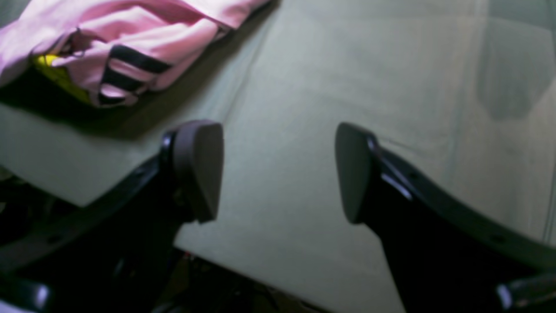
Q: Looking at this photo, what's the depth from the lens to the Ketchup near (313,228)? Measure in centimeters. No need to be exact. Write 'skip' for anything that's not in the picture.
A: skip
